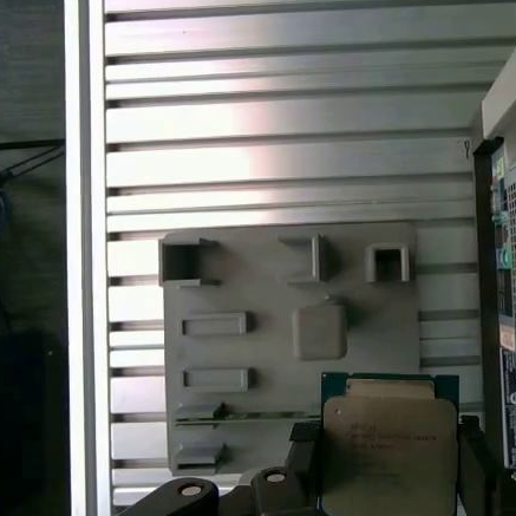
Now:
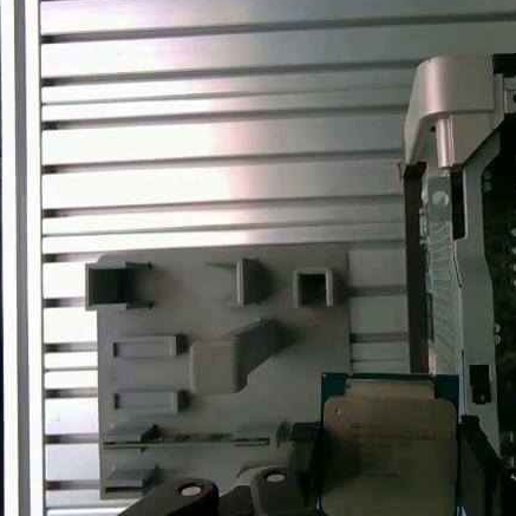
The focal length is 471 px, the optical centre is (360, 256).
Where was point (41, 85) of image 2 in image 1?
[105, 64]
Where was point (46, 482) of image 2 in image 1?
[113, 461]
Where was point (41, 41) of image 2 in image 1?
[105, 20]
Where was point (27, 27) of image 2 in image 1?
[91, 6]
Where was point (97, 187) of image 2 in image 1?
[162, 165]
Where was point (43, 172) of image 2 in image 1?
[107, 151]
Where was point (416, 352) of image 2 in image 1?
[487, 329]
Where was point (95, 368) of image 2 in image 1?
[161, 347]
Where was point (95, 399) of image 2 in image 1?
[161, 378]
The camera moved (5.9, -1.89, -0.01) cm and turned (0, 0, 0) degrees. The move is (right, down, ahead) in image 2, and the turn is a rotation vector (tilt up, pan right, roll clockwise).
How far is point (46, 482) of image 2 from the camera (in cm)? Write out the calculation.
In image 1: (113, 461)
Lens distortion: small
With the camera's turn undone = (113, 461) rotated by (0, 0, 0) degrees = (113, 461)
Disparity in x = 113 - 46 = 67 px
Pixels from centre = 113 - 360 = -247 px
Depth = (focal length * move right - pixels from centre * move ahead) / disparity = (471 * 5.9 - (-247) * (-0.01)) / 67 = (2778.9 - 2.47) / 67 = 2776.43 / 67 = 41.4 cm
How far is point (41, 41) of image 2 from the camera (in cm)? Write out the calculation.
In image 1: (105, 20)
Lens distortion: small
With the camera's turn undone = (105, 20) rotated by (0, 0, 0) degrees = (105, 20)
Disparity in x = 105 - 41 = 64 px
Pixels from centre = 105 - 360 = -255 px
Depth = (focal length * move right - pixels from centre * move ahead) / disparity = (471 * 5.9 - (-255) * (-0.01)) / 64 = (2778.9 - 2.55) / 64 = 2776.35 / 64 = 43.4 cm
